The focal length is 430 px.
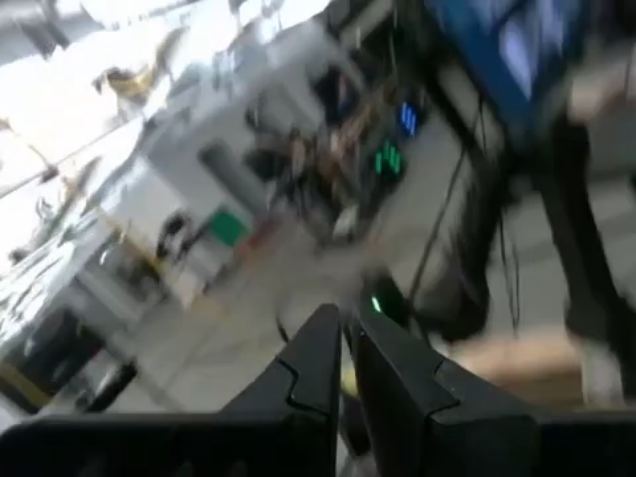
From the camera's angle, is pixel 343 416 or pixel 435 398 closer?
pixel 435 398

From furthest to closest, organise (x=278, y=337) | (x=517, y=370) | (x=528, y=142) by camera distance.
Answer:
(x=278, y=337) → (x=517, y=370) → (x=528, y=142)

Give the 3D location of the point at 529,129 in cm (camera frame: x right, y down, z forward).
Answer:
(25.5, -13.2, 52.9)

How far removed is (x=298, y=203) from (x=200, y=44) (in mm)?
1939

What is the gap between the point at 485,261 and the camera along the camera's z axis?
19.33 inches

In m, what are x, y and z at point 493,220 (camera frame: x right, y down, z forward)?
(0.199, -0.020, 0.494)

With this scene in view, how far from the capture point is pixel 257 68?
15.113ft

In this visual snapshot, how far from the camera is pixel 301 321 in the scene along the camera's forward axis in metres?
3.87

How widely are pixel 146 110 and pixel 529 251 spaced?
362.2cm

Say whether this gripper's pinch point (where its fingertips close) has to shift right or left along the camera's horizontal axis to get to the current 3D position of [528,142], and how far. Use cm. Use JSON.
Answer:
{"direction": "right", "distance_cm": 23.7}

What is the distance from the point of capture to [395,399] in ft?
0.23

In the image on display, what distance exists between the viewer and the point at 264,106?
15.284 feet

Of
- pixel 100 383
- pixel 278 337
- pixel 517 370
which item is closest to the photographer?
pixel 517 370

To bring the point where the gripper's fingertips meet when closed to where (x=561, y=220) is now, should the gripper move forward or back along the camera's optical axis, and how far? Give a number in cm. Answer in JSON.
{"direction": "forward", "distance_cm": 44.2}

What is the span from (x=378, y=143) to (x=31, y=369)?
13.322 feet

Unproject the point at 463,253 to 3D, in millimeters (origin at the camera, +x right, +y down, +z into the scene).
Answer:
(164, 17, 493)

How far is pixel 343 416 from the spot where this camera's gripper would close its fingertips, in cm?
33.0

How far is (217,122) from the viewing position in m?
4.52

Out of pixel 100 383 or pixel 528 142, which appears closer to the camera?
pixel 528 142

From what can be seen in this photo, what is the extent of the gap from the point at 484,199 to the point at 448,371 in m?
0.46

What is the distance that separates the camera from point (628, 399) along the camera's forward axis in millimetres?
601

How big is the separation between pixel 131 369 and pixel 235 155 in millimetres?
2625

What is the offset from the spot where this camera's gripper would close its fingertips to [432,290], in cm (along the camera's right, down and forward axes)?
(12.6, 4.0, 39.0)

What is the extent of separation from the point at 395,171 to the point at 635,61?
4.09 metres

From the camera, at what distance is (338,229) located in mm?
4863

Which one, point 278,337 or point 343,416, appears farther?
point 278,337

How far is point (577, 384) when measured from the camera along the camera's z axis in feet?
2.22
